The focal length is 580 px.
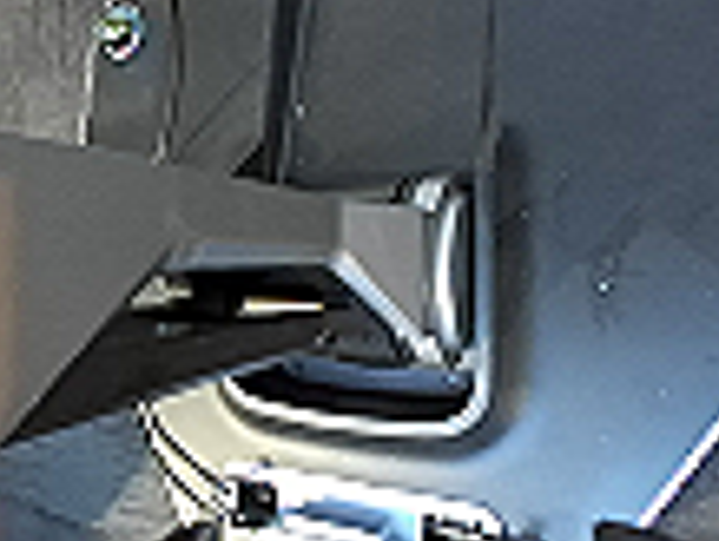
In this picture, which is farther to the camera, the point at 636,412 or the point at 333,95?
the point at 333,95

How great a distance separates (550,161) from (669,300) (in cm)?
11.7

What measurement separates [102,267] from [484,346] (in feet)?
0.945

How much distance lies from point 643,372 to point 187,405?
35.5 centimetres

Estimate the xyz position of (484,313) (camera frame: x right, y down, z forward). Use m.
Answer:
(0.081, 0.028, 0.384)

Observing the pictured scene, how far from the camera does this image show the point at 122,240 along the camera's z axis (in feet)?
0.500

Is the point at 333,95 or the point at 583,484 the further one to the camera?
the point at 333,95

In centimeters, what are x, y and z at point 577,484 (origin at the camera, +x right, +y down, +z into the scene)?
(14.0, 13.8, 38.3)

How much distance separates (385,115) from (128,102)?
0.273 m

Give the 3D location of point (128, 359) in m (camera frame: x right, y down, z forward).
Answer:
(-0.071, 0.028, 0.173)

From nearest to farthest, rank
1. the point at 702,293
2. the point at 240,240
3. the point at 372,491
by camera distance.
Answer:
the point at 240,240, the point at 702,293, the point at 372,491

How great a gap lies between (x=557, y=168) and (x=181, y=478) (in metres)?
0.392

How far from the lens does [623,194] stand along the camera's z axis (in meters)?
0.388

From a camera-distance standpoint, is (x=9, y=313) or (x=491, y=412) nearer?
(x=9, y=313)

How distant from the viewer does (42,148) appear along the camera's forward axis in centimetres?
13.0

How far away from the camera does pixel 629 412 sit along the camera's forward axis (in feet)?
1.231

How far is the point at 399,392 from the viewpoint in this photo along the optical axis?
1.544 feet

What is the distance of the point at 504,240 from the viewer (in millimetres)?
414

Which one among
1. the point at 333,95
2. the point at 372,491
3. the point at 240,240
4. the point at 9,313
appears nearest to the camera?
the point at 9,313

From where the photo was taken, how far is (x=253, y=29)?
518 millimetres

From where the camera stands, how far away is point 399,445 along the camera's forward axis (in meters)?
0.426

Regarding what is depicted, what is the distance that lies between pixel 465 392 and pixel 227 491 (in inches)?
8.30

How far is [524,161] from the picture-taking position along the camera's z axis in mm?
414
